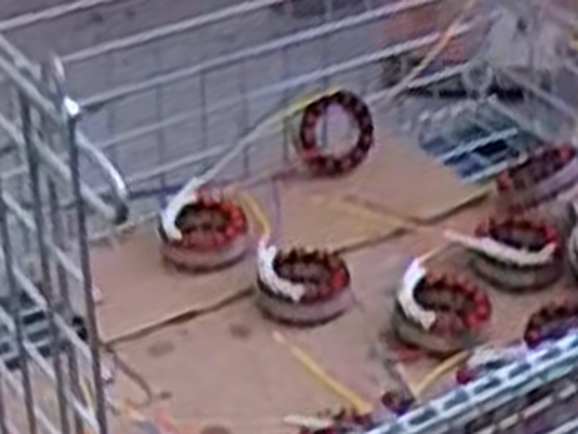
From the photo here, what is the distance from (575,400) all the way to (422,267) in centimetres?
40.6

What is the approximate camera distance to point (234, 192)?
4.963 ft

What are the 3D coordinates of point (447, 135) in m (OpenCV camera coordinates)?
(0.177, -0.090, 1.643)

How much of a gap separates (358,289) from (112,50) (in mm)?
351

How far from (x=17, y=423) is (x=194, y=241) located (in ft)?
1.614

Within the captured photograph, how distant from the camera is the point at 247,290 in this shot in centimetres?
133.2

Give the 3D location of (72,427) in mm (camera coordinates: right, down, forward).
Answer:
(-124, 120, 832)

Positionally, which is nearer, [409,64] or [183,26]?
[183,26]

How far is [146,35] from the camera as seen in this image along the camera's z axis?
145.1 cm

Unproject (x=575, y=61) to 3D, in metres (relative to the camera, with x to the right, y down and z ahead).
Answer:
(0.325, -0.177, 1.673)

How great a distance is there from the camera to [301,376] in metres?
1.246

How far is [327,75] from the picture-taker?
1591mm

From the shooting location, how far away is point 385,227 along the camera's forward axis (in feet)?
4.732

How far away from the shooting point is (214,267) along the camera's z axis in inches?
54.29

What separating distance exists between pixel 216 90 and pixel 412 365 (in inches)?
17.00

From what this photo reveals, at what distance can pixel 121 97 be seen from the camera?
1.550 metres

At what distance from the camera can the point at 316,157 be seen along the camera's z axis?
1.492m

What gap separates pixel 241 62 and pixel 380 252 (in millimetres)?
276

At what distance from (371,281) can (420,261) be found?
8.4cm
